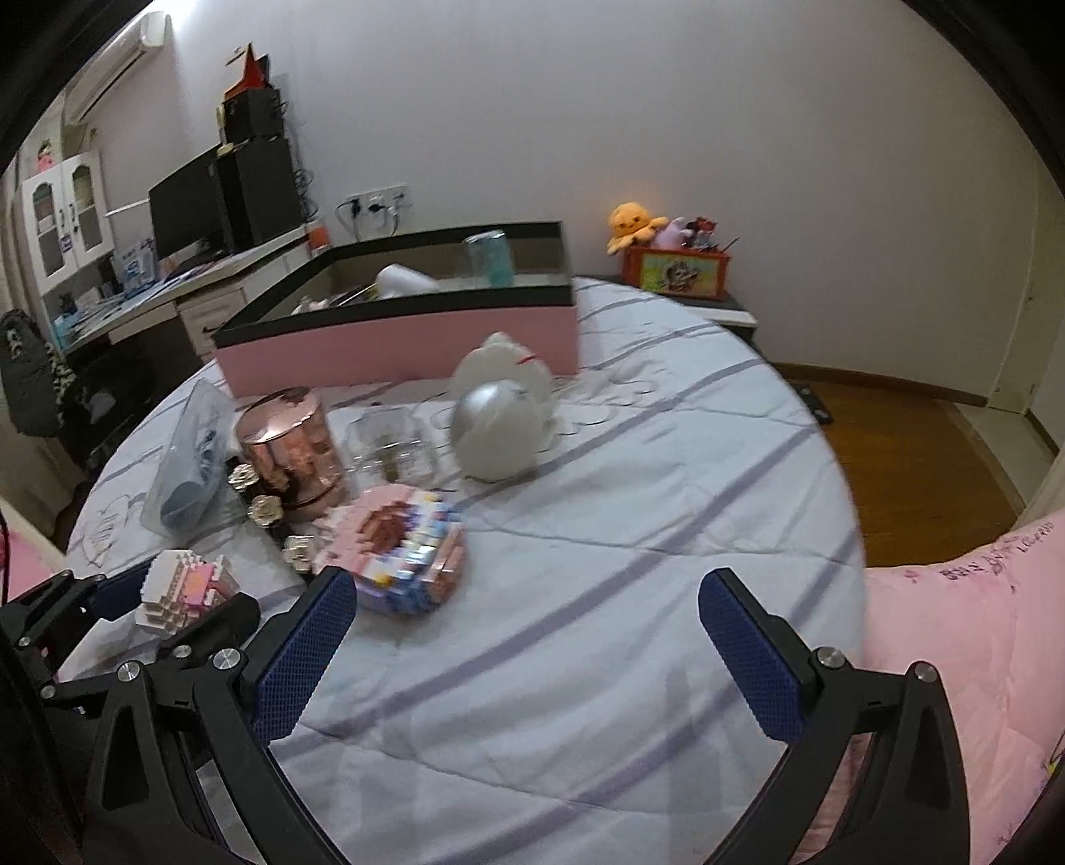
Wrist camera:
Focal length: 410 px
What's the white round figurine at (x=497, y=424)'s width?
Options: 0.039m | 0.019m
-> 0.039m
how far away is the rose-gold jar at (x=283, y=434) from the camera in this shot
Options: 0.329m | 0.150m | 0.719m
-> 0.150m
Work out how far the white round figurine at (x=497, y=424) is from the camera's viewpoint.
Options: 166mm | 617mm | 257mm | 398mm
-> 166mm
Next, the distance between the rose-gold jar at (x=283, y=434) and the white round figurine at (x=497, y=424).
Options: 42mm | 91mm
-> 91mm
